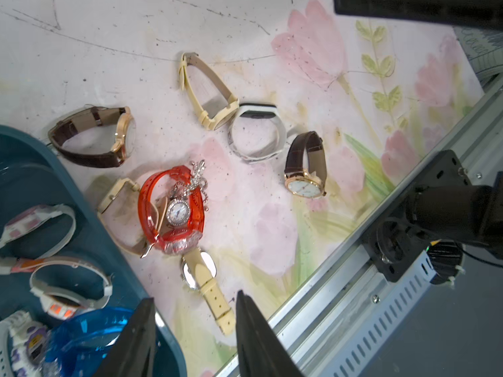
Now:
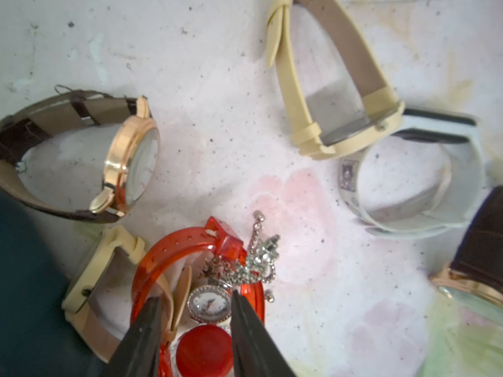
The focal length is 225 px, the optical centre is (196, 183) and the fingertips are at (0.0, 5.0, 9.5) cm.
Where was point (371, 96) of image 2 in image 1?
[229, 99]
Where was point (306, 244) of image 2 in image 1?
[219, 177]
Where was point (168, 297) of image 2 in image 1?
[156, 210]
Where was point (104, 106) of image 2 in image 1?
[108, 113]
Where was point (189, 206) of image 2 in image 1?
[155, 163]
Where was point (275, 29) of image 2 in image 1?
[182, 75]
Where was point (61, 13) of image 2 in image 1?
[79, 75]
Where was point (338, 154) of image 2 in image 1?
[216, 121]
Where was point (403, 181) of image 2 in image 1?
[259, 139]
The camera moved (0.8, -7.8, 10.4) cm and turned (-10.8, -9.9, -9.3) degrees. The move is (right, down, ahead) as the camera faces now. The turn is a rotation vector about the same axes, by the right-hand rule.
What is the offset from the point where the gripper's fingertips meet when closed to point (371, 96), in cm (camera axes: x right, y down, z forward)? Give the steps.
In image 1: (229, 99)
Lens distortion: small
Corrected for the turn = (229, 99) rotated by (10.8, 9.9, 9.3) degrees = (295, 52)
Shift in x = 295 - 371 = -76 px
Pixels from centre = 295 - 196 = 99 px
Depth = (focal length × move right - pixels from centre × move ahead) / shift = (225 × 0.8 - 99 × 10.4) / (-76) = (180 - 1029.6) / (-76) = -849.6 / (-76) = 11.2 cm
Right of the camera ≈ 8.8 cm
Down from the camera ≈ -4.0 cm
Offset = (right, down, depth) - fingertips = (8.8, -4.0, 11.2) - (0.0, 5.0, 9.5) = (8.8, -9.0, 1.7) cm
Is that point where the fingertips would close? no
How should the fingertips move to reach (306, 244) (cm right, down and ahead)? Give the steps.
In image 1: (219, 177)
Lens distortion: small
Corrected for the turn = (219, 177) rotated by (10.8, 9.9, 9.3) degrees = (265, 140)
Shift in y = 140 - 244 = -104 px
Pixels from centre = 140 - 183 = -43 px
Depth = (focal length × move down - pixels from centre × move ahead) / shift = (225 × (-7.8) - (-43) × 10.4) / (-104) = (-1755 - (-447.2)) / (-104) = -1307.8 / (-104) = 12.6 cm
Right of the camera ≈ 6.2 cm
Down from the camera ≈ 3.2 cm
Offset = (right, down, depth) - fingertips = (6.2, 3.2, 12.6) - (0.0, 5.0, 9.5) = (6.2, -1.8, 3.1) cm
Is that point where the fingertips would close? no
